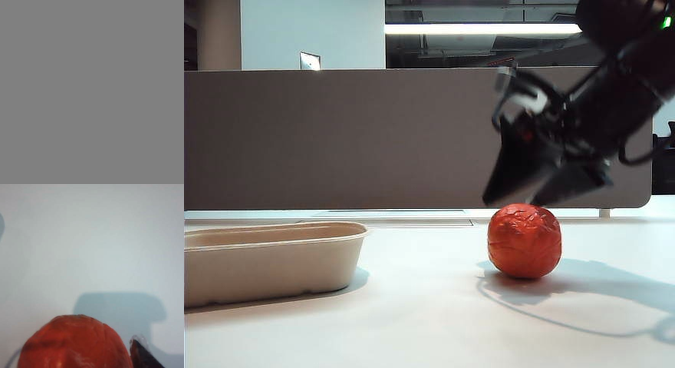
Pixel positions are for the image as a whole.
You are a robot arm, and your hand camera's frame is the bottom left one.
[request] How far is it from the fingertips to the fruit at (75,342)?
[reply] 0.6cm
